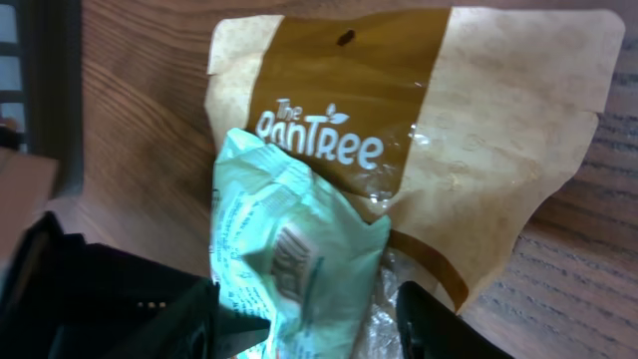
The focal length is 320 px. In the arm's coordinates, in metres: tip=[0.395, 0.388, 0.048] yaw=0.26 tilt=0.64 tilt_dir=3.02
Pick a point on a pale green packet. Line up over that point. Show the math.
Pale green packet: pixel (297, 248)
Spot straight below the gripper: (338, 279)
Gap right in the image ≈ -0.013 m
Gap up in the image ≈ 0.008 m
Image right, in the arm's axes = (cos(yaw), sin(yaw)) = (cos(0.26), sin(0.26)) = (0.966, 0.257)
Image up, in the arm's axes = (-sin(yaw), cos(yaw)) = (-0.257, 0.966)
Move = gap right × image right + gap up × image up = -0.013 × (0.966, 0.257) + 0.008 × (-0.257, 0.966) = (-0.015, 0.004) m
Target = tip + move = (0.395, 0.388) + (-0.015, 0.004) = (0.380, 0.392) m
Distance to move = √((-0.015)² + 0.004²) = 0.016 m
Lined up to begin with (within 0.02 m)? 0.016 < 0.02, so yes
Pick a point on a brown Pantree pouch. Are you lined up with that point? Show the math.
Brown Pantree pouch: pixel (433, 104)
Spot straight below the gripper: (338, 279)
Gap right in the image ≈ 0.020 m
Gap up in the image ≈ 0.056 m
Image right, in the arm's axes = (cos(yaw), sin(yaw)) = (cos(0.26), sin(0.26)) = (0.966, 0.257)
Image up, in the arm's axes = (-sin(yaw), cos(yaw)) = (-0.257, 0.966)
Move = gap right × image right + gap up × image up = 0.020 × (0.966, 0.257) + 0.056 × (-0.257, 0.966) = (0.005, 0.059) m
Target = tip + move = (0.395, 0.388) + (0.005, 0.059) = (0.400, 0.447) m
Distance to move = √(0.005² + 0.059²) = 0.059 m
Lined up (within 0.02 m)? 0.059 ≥ 0.02, so no
